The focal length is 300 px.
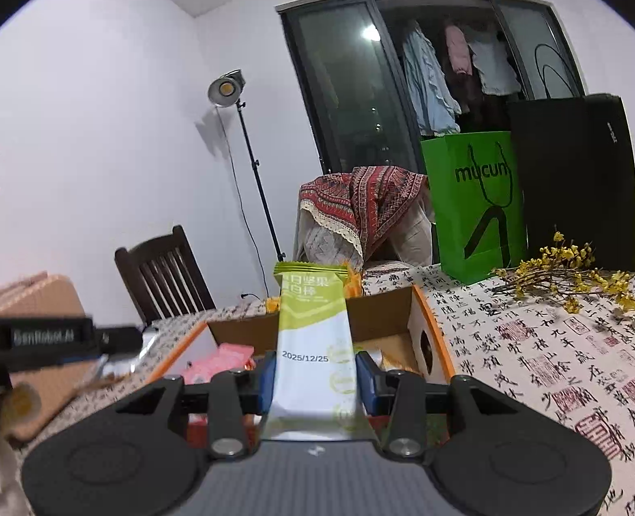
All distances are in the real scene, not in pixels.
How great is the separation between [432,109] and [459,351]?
2.43 metres

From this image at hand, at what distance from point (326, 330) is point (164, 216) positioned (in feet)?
3.98

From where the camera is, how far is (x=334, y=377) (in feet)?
0.40

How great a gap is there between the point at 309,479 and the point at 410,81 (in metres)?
2.83

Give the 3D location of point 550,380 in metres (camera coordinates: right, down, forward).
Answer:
(0.248, 0.122, 0.227)

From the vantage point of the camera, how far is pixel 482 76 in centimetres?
215.3

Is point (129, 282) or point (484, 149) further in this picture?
point (129, 282)

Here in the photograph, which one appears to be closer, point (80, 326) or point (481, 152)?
point (80, 326)

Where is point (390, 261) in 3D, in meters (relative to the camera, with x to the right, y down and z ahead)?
(0.298, 0.013, 1.217)

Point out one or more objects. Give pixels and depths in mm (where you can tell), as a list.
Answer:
- pink sachet [216, 359]: 330 mm
- black paper bag [571, 177]
- green paper bag [475, 201]: 472 mm
- green-and-white snack bar wrapper [312, 339]: 142 mm

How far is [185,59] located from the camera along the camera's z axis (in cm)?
146.7

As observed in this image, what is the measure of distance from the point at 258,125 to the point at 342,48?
84.6 cm

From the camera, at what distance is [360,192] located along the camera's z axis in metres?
1.10

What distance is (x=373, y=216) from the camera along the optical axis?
1086 millimetres

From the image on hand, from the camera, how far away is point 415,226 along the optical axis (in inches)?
46.21

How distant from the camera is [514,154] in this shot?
0.46m

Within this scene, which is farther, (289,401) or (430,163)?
(430,163)

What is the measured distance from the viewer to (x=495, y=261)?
1.648ft
